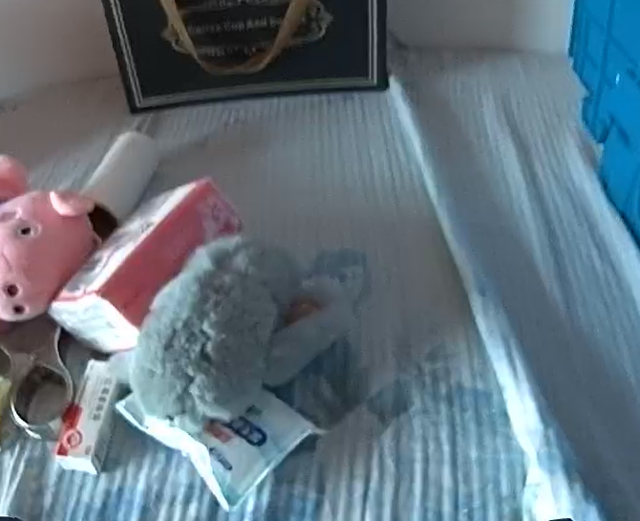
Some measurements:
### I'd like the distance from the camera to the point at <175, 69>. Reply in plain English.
The camera is 590 millimetres from the point at <175, 69>.

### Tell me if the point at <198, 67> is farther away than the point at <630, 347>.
Yes

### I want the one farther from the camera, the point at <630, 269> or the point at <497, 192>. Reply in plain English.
I think the point at <497, 192>.

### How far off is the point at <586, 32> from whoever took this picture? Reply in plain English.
The depth is 429 millimetres.

